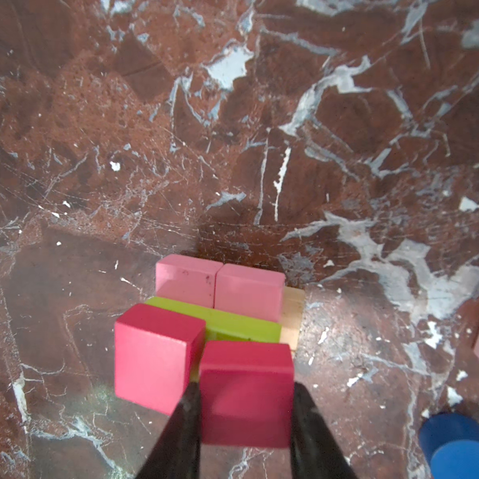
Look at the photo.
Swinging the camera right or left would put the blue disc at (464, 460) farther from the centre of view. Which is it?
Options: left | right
left
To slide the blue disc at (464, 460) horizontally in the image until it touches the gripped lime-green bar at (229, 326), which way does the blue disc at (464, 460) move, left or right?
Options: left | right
left
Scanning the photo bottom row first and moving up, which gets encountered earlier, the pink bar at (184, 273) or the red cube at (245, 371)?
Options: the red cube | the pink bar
the red cube
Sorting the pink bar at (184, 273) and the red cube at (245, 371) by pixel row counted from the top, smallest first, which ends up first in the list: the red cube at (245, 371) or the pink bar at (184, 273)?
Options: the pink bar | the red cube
the pink bar
